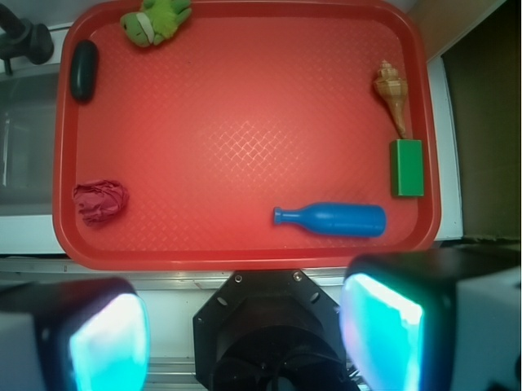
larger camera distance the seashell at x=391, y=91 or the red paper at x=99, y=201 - the seashell
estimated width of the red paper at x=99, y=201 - 5 cm
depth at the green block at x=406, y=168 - 29 cm
